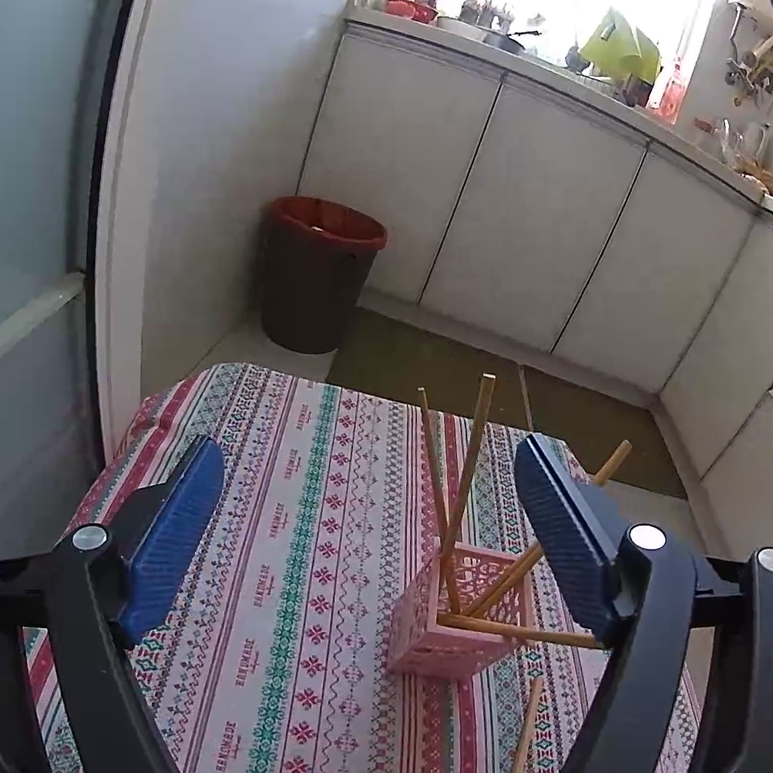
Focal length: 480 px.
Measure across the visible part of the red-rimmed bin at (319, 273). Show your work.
True size ≈ 37.2 cm
Edges: (274, 342), (336, 202)
Apparent size = √((336 - 274)² + (342 - 202)²) = 153 px
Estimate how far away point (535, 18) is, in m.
1.38
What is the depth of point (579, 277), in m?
1.18
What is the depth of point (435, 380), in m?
1.17
